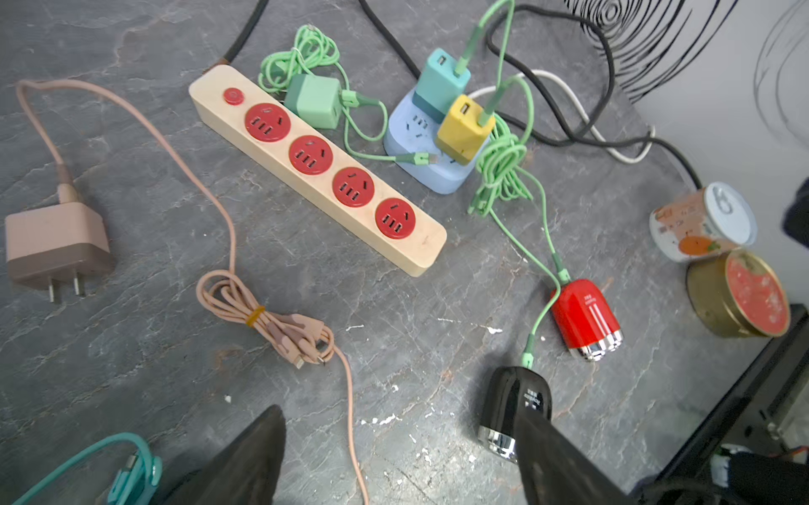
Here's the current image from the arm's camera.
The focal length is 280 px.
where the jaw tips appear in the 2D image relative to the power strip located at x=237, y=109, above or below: below
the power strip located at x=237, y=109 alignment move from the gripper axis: 14.0 centimeters to the left and 8.4 centimeters up
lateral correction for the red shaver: right
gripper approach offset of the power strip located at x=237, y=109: 20.6 centimeters
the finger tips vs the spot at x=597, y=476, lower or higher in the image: higher
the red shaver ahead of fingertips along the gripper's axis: 15.6 centimeters
